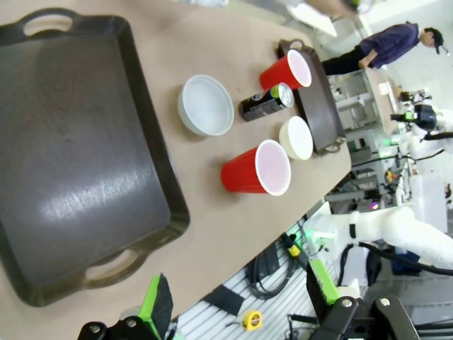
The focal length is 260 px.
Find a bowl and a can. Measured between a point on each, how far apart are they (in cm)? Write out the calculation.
Bowl: at (205, 104), depth ≈ 47.7 cm
Can: at (263, 104), depth ≈ 50.5 cm
Offset in the image plane ≈ 11.6 cm
Depth offset = 50.5 - 47.7 = 2.8 cm
Straight-line distance = √(offset in the image plane² + depth offset²) = √(11.6² + 2.8²) = 11.9 cm
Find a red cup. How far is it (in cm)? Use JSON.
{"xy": [290, 70], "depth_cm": 55.1}
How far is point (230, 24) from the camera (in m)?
0.59
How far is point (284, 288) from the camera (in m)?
0.81
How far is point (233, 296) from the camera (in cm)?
63.4
